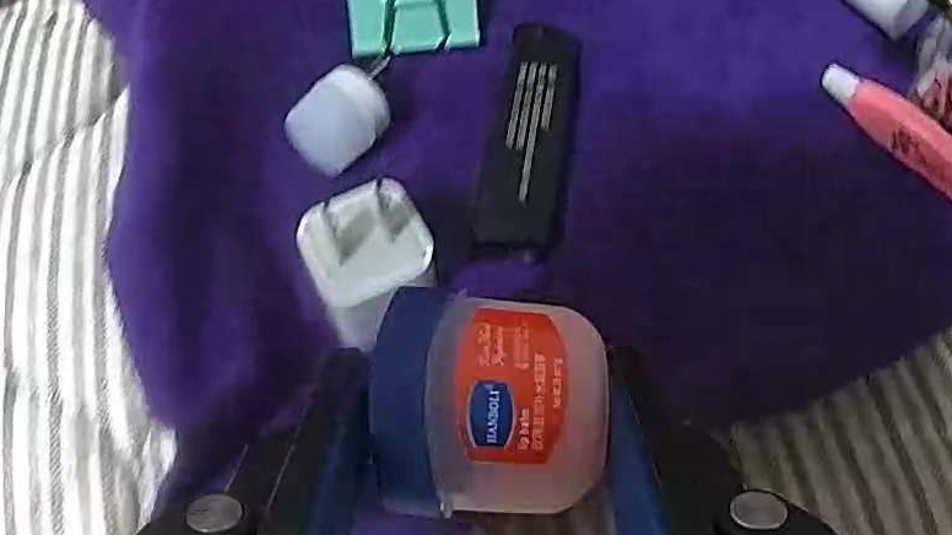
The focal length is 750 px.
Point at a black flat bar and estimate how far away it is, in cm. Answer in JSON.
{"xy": [530, 136], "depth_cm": 21.0}
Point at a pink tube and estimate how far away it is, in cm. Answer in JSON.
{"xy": [930, 146], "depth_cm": 20.9}
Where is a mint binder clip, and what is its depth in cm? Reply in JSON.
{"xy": [414, 7], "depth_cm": 23.6}
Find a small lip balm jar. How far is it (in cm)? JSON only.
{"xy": [507, 417], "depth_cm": 10.3}
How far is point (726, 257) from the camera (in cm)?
20.1
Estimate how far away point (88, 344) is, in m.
0.186
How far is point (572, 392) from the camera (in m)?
0.107
